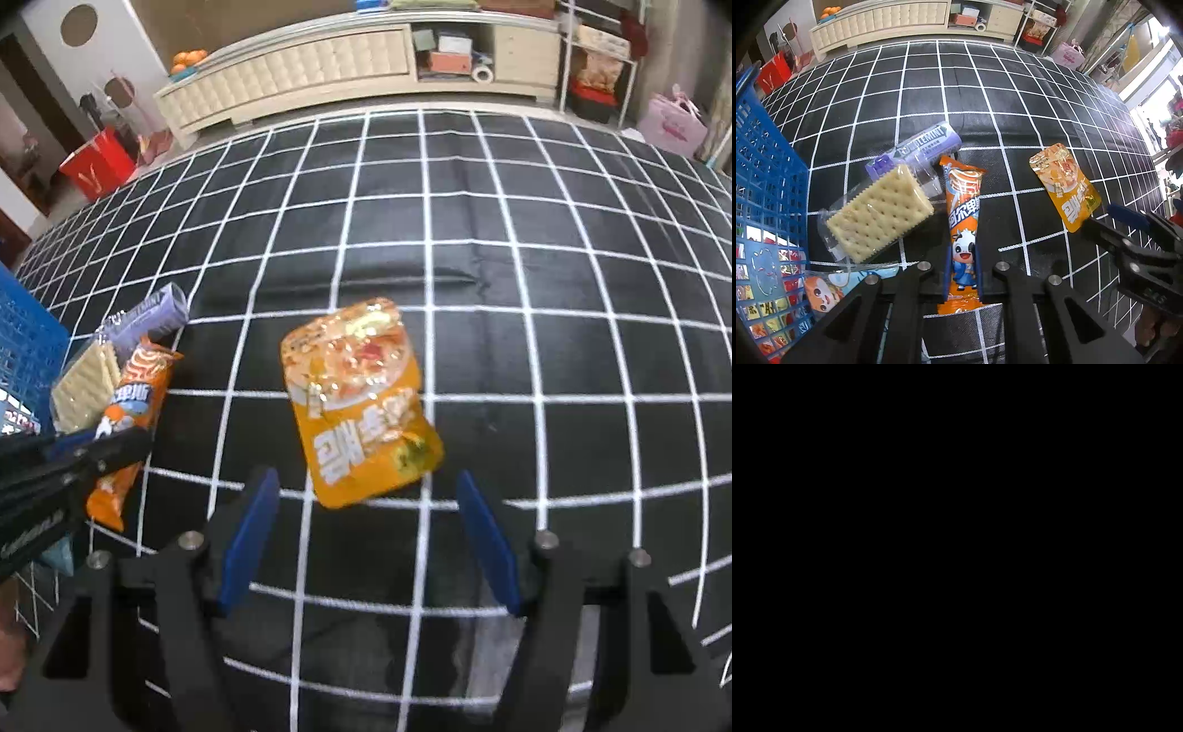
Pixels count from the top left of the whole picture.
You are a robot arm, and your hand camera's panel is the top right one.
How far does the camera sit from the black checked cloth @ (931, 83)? 17.5 centimetres
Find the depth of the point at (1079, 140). 18.6 centimetres
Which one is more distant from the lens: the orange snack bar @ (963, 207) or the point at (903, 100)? The point at (903, 100)
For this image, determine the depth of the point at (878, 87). 16.3 centimetres
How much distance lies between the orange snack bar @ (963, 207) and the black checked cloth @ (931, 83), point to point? 15.7 centimetres
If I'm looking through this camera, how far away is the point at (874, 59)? 18.4 centimetres
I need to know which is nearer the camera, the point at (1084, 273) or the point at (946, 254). The point at (946, 254)
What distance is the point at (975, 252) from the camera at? 9.8 centimetres
